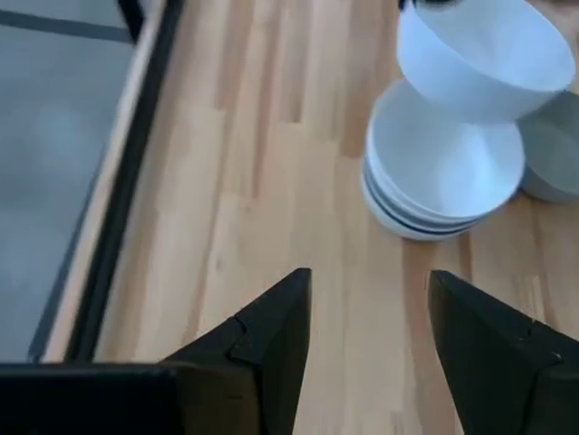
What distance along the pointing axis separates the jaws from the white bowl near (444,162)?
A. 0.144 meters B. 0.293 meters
B
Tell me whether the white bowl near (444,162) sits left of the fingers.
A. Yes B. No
B
